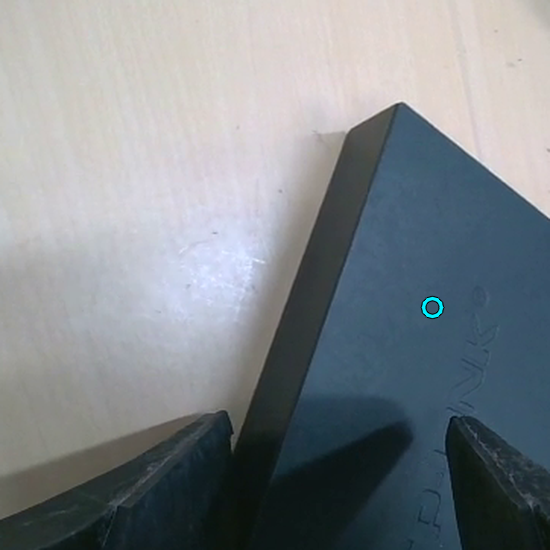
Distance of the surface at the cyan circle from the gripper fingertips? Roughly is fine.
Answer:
4 centimetres.
